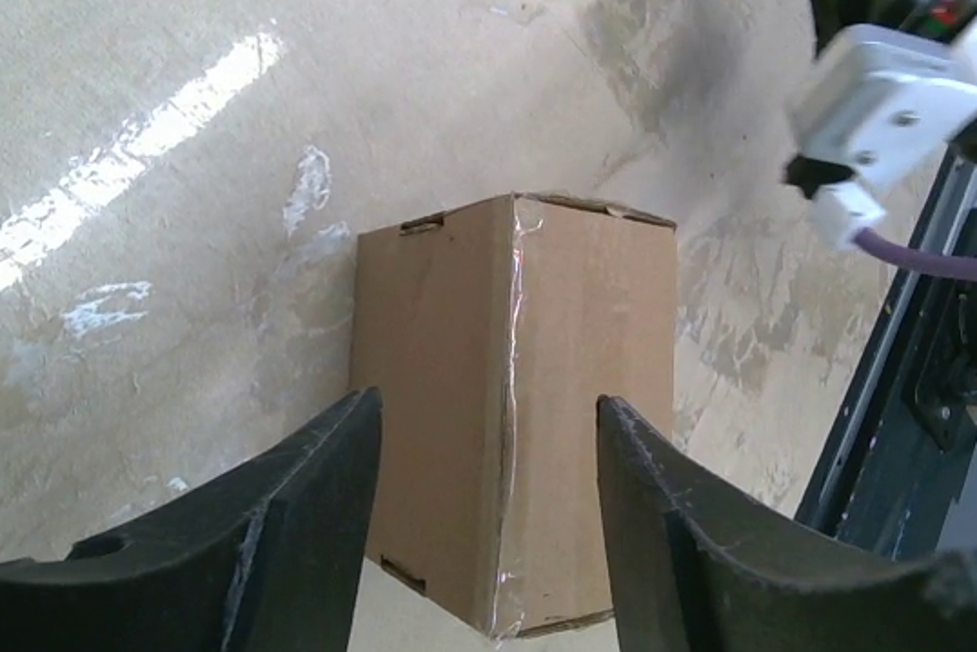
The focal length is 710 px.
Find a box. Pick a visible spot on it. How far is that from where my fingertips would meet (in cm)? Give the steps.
Where the fingertips would meet: pixel (486, 407), depth ~ 14.8 cm
Box: pixel (516, 307), depth ~ 17.5 cm
Forward = object depth - fingertip depth = 17.5 - 14.8 = 2.7 cm
Right of the fingertips ~ 0.6 cm
Down from the fingertips ~ -2.0 cm
Total distance = sqrt(forward**2 + right**2 + down**2) = sqrt(2.7**2 + 0.6**2 + (-2.0)**2) = 3.4 cm
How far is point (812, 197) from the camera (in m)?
0.254
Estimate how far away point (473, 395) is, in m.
0.182
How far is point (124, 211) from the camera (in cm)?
21.5
